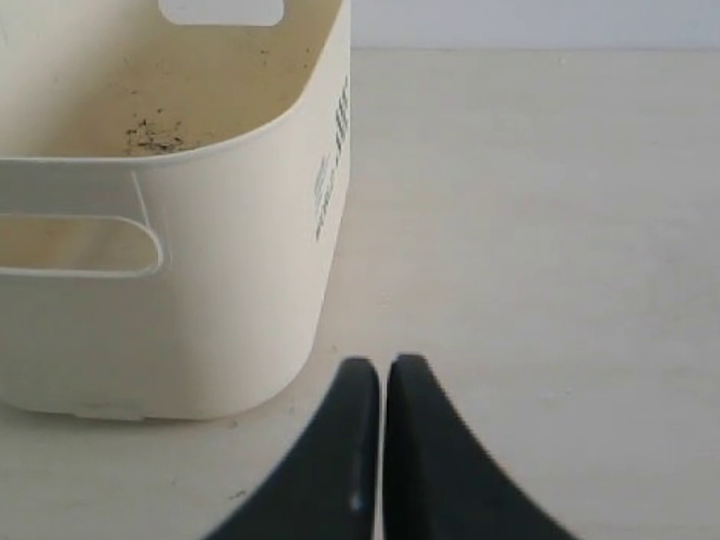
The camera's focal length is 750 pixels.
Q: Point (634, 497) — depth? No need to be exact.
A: 301 millimetres
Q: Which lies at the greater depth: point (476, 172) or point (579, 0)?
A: Point (579, 0)
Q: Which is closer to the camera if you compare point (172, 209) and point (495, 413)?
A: Point (172, 209)
